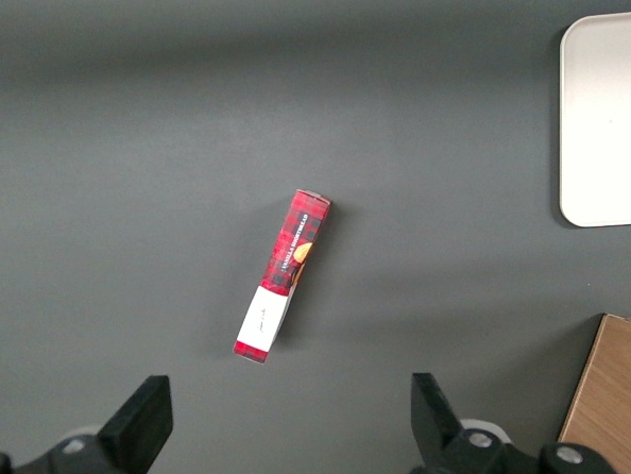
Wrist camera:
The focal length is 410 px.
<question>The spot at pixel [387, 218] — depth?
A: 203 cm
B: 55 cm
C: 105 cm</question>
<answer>B</answer>
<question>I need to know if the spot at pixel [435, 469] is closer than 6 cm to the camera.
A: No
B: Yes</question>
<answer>A</answer>
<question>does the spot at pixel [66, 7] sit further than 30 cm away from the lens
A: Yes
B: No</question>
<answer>A</answer>
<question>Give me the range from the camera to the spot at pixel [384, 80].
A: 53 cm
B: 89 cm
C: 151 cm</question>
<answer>A</answer>
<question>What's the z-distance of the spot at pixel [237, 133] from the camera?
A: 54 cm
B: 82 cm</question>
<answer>A</answer>
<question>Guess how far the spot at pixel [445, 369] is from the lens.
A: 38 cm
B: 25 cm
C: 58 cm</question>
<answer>C</answer>
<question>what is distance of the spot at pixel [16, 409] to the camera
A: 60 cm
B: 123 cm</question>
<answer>A</answer>
